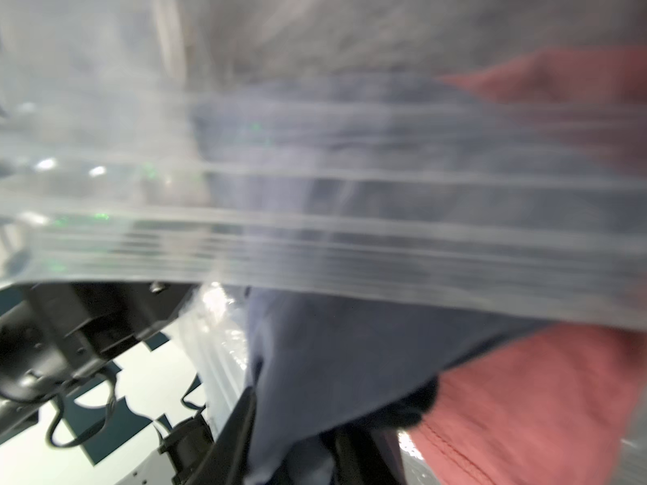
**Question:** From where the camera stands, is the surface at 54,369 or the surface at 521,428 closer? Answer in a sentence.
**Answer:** In the comparison between the surface at 54,369 and the surface at 521,428, the closer to the camera is the surface at 521,428.

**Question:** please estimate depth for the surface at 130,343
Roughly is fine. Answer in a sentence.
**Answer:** The depth at the surface at 130,343 is 15 cm.

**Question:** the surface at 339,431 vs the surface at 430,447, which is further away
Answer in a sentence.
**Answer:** Between the surface at 339,431 and the surface at 430,447, the one lying at greater depth is the surface at 430,447.

